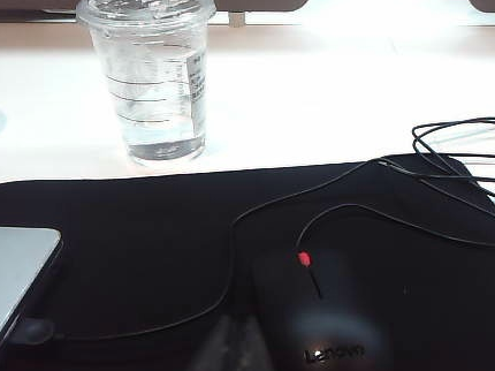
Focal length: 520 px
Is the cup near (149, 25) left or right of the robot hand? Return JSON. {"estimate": "left"}
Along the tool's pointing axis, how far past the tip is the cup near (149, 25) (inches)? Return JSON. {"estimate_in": 10.6}
